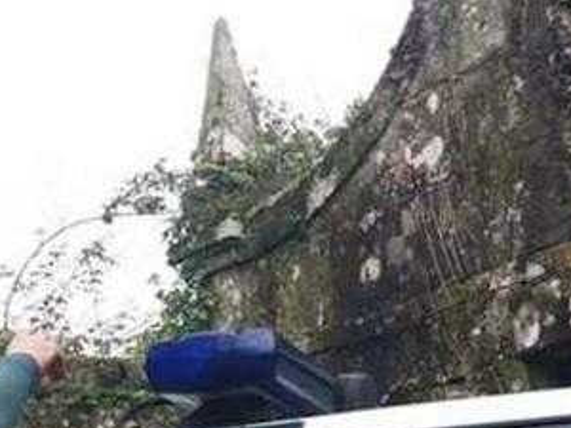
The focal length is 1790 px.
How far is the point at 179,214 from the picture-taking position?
31.0 feet

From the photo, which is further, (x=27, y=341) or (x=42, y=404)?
(x=42, y=404)

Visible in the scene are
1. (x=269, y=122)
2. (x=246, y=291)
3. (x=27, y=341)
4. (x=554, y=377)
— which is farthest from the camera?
(x=269, y=122)

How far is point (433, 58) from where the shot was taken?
8.10 meters

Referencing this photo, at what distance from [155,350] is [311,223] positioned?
514 centimetres

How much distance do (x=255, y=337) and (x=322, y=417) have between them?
0.72ft

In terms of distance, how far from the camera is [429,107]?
8.07 m

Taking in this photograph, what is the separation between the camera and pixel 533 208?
747cm

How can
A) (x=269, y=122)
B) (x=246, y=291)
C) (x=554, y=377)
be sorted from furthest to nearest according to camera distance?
(x=269, y=122) → (x=246, y=291) → (x=554, y=377)

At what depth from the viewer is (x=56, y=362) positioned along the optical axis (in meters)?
3.46

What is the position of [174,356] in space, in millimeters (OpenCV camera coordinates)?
(-211, 271, 3392)

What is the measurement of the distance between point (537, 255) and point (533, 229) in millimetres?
115

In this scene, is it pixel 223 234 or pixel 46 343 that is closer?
pixel 46 343

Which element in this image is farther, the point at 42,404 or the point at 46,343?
the point at 42,404

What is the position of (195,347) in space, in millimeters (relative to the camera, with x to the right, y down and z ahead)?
(-170, 251, 3363)

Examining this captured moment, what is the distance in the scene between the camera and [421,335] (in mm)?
7890

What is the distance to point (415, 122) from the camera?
8.13 metres

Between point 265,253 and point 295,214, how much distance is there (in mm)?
297

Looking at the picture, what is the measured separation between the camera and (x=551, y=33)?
7.46m

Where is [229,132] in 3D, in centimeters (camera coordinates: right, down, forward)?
(-30, -44, 961)

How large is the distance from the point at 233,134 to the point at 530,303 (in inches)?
106

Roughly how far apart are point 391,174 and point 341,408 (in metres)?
4.64

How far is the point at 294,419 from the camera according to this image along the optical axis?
3311mm
